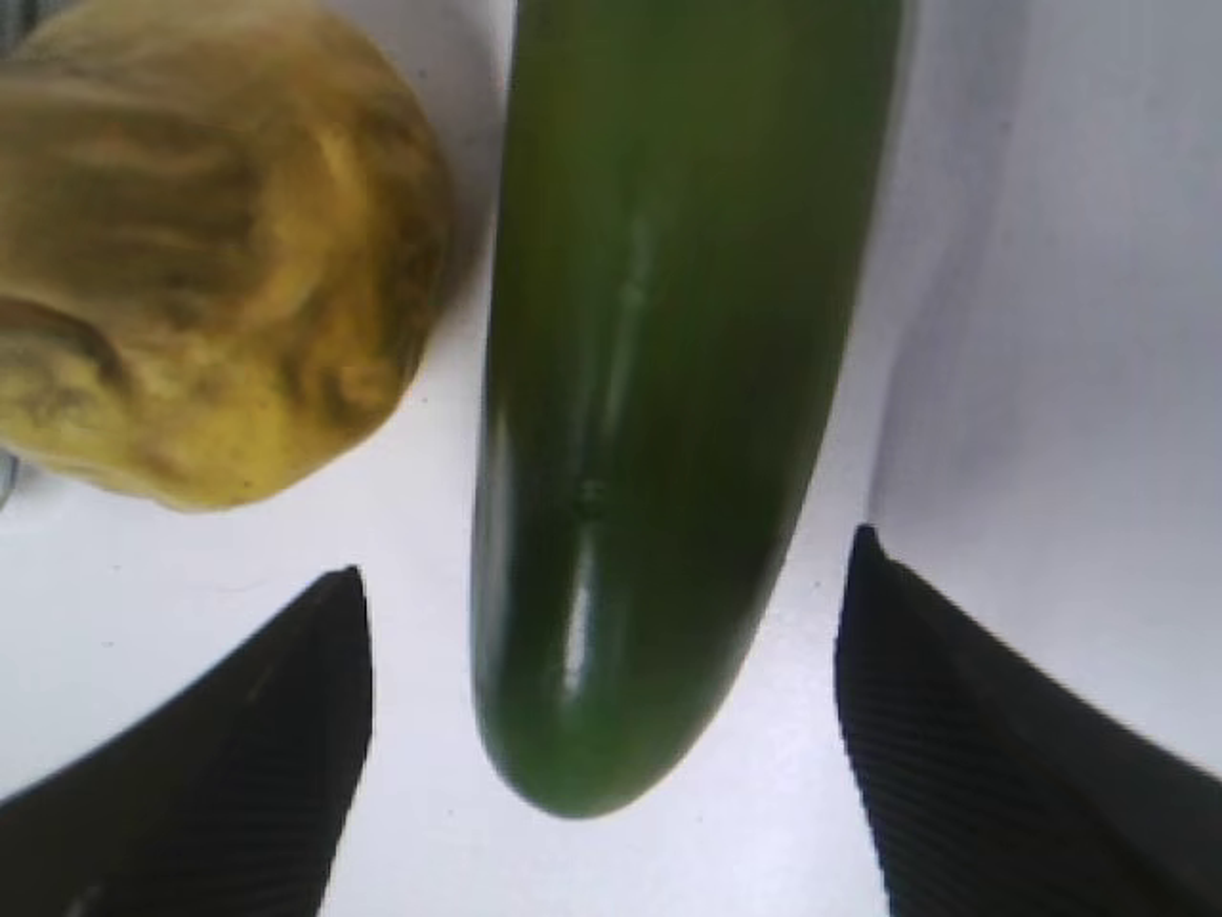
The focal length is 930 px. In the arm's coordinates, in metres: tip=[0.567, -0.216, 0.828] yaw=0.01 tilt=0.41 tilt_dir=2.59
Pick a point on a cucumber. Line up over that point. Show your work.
Cucumber: at (694, 144)
Spot straight below the gripper: (606, 620)
Gap right in the image ≈ 0.012 m
Gap up in the image ≈ 0.059 m
Image right, in the arm's axes = (cos(yaw), sin(yaw)) = (cos(0.01), sin(0.01)) = (1.000, 0.010)
Image up, in the arm's axes = (-sin(yaw), cos(yaw)) = (-0.010, 1.000)
Move = gap right × image right + gap up × image up = 0.012 × (1.000, 0.010) + 0.059 × (-0.010, 1.000) = (0.011, 0.059) m
Goal = tip + move = (0.567, -0.216) + (0.011, 0.059) = (0.578, -0.157) m
Distance to move = √(0.011² + 0.059²) = 0.060 m
Lined up before moving (within 0.02 m)? 0.060 ≥ 0.02, so no
